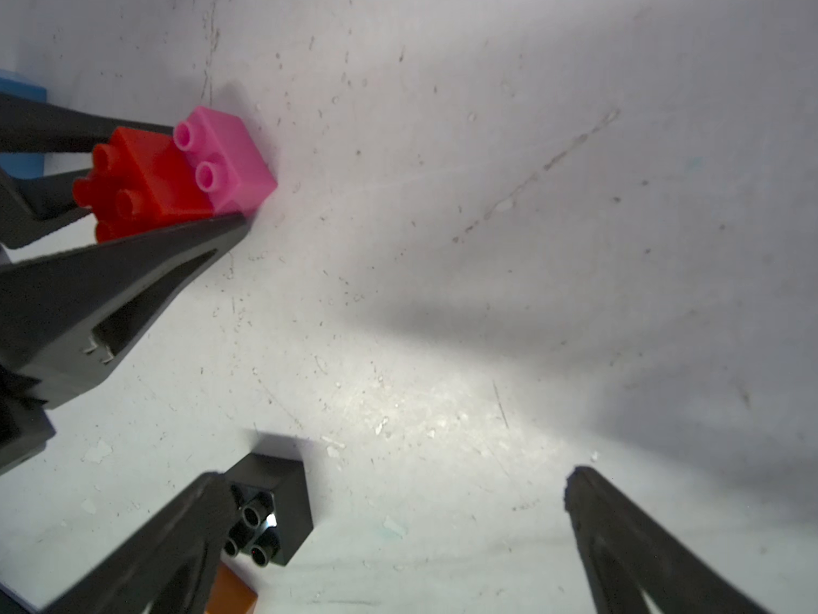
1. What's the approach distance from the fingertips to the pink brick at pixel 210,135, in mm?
70
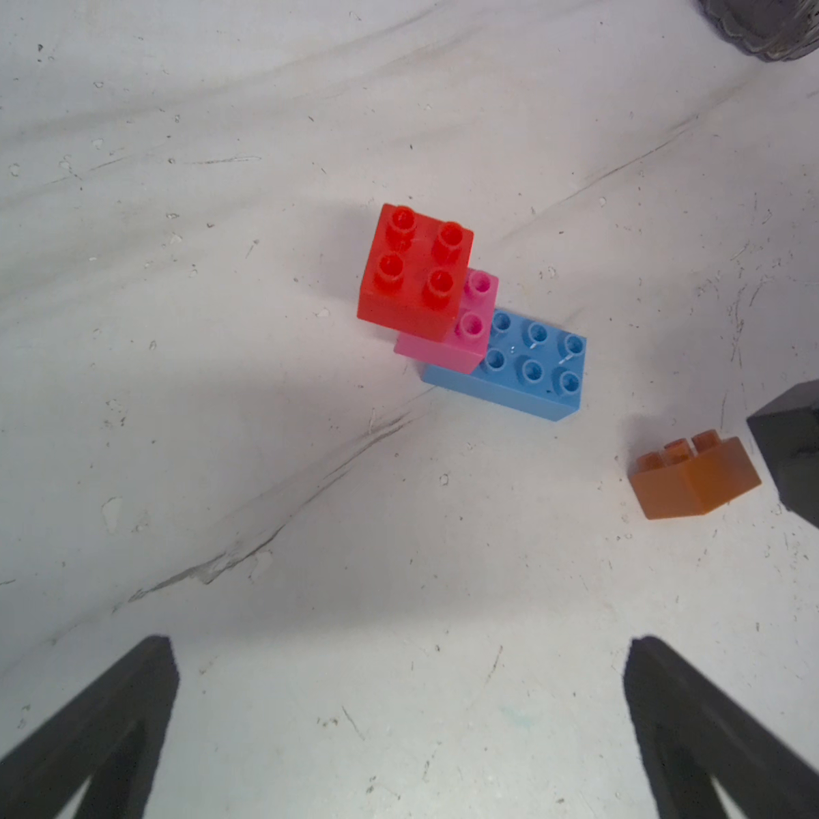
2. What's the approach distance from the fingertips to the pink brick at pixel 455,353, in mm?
93
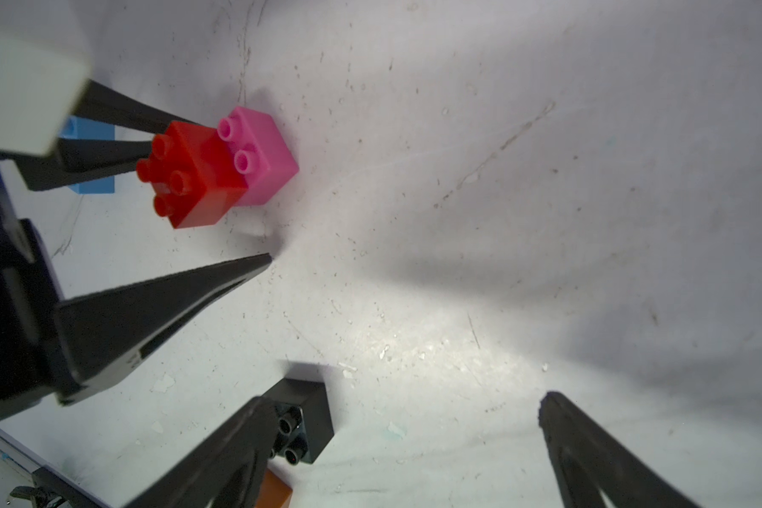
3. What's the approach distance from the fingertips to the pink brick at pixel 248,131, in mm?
72
